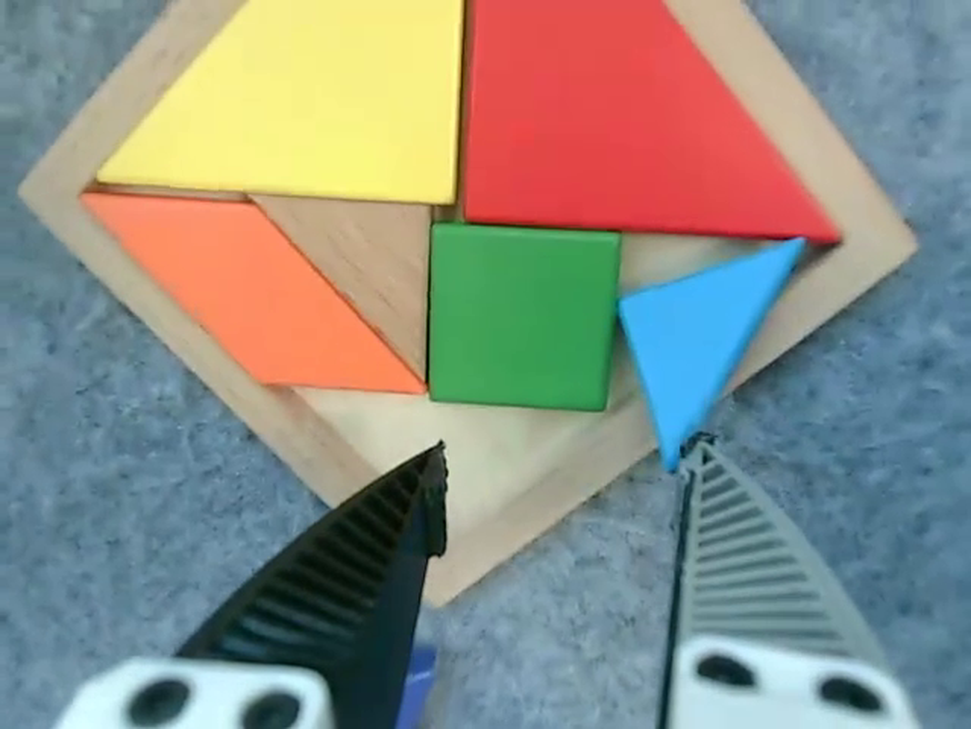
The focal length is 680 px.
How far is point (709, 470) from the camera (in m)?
0.11
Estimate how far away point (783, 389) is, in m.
0.14
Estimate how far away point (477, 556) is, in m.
0.15
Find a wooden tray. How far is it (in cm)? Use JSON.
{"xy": [515, 509], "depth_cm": 14.5}
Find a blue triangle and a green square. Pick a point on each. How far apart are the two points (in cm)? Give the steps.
Blue triangle: pixel (697, 342), depth: about 12.5 cm
Green square: pixel (524, 312), depth: about 13.0 cm
Offset across the image: about 3.2 cm
Depth offset = 13.0 - 12.5 = 0.5 cm
Straight-line distance = sqrt(offset across the image^2 + depth offset^2) = sqrt(3.2^2 + 0.5^2) = 3.2 cm
